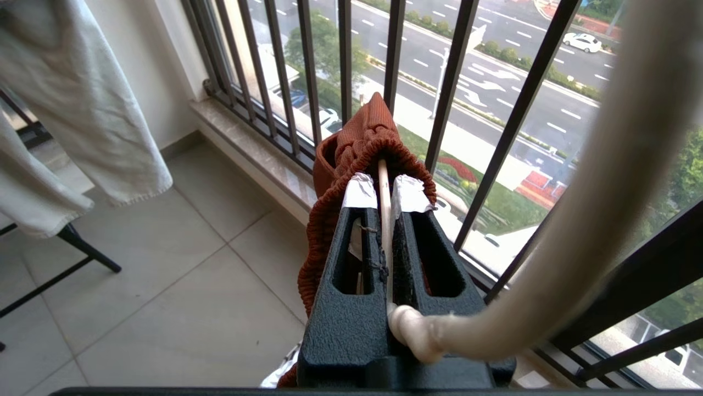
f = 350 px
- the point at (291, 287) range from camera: 120.0 cm.
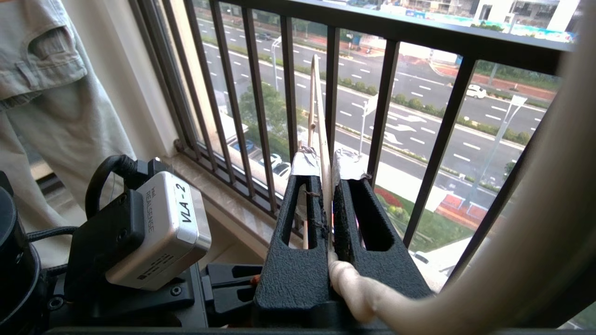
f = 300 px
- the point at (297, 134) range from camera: 74.6 cm.
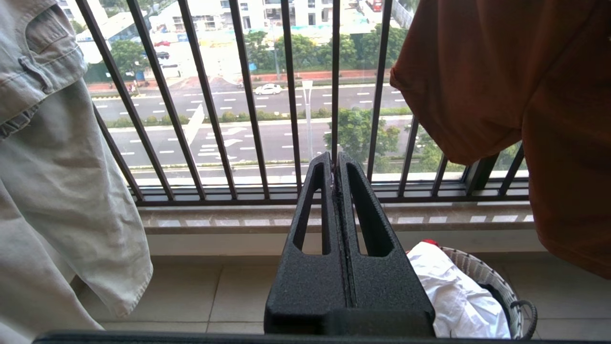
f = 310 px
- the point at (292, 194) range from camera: 109.5 cm.
